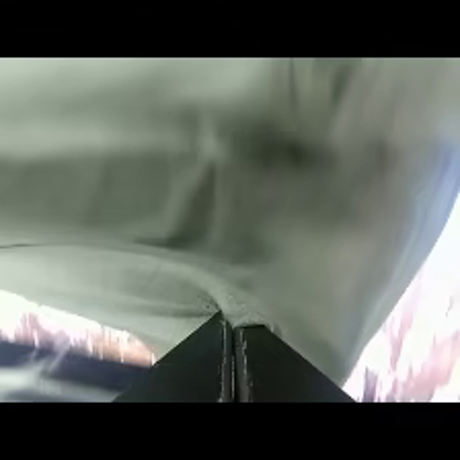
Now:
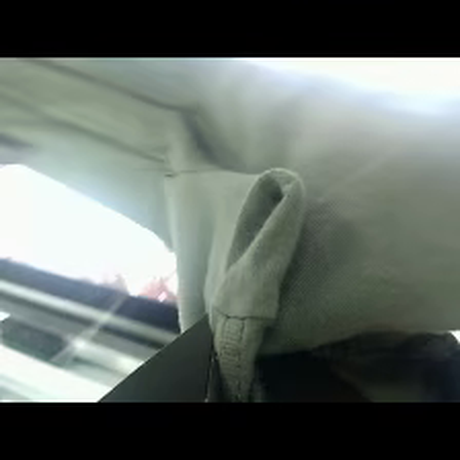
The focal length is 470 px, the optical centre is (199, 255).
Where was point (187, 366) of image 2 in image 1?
on the gripper
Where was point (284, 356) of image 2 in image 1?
on the gripper
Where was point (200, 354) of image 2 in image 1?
on the gripper
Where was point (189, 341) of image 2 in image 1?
on the gripper
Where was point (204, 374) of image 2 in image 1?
on the gripper
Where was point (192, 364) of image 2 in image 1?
on the gripper
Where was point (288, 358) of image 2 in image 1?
on the gripper
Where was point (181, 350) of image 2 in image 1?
on the gripper
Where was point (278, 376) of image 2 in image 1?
on the gripper
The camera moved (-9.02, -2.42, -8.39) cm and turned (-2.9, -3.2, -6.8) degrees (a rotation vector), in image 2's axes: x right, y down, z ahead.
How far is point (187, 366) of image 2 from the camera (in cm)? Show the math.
In image 1: it moves with the camera, so can't triangulate
Depth by eye ≈ 11.9 cm
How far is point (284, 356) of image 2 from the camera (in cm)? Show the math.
In image 1: it moves with the camera, so can't triangulate
Depth by eye ≈ 12.4 cm
